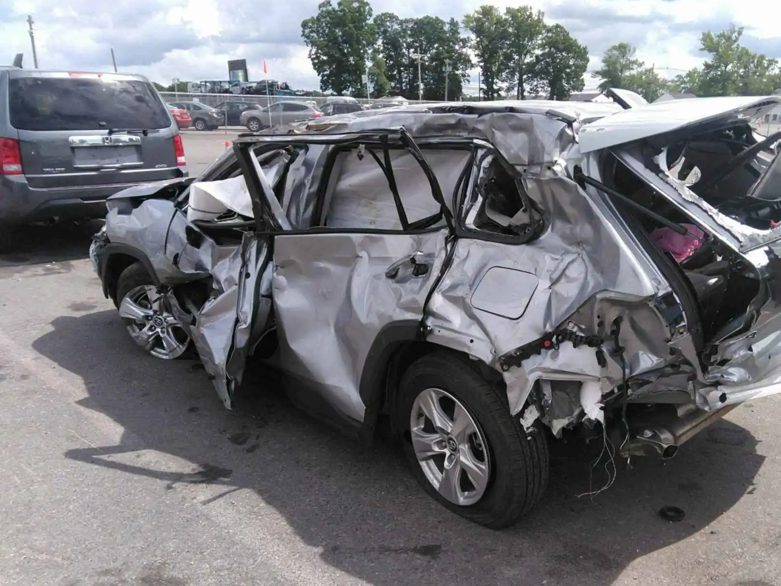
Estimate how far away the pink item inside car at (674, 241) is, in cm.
319.5
